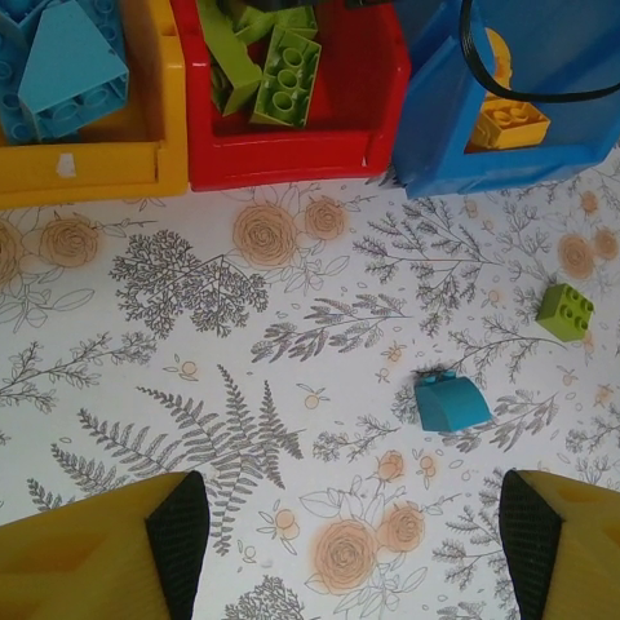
- Which vertical line of a 3x3 composition grid lies closer to the blue brick at x=450, y=402: left or right?
[A] left [B] right
- B
- If you kept only the pixel columns with index above width / 2, would the blue brick at x=450, y=402 still be visible?
[A] yes [B] no
- A
